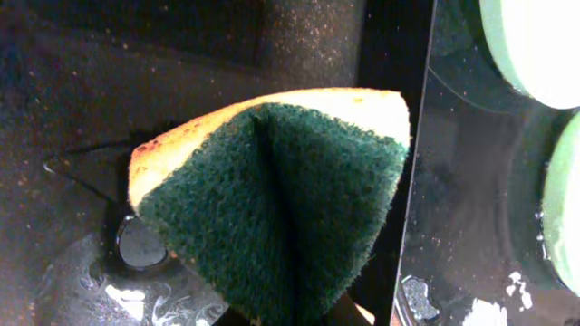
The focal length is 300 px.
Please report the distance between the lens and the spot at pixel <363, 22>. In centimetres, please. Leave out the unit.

15.5

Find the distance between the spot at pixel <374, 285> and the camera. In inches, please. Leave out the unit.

5.2

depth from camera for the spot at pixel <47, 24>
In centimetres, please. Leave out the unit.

10.7

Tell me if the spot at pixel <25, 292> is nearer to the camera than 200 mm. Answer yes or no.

yes

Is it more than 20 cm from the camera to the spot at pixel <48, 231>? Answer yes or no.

no

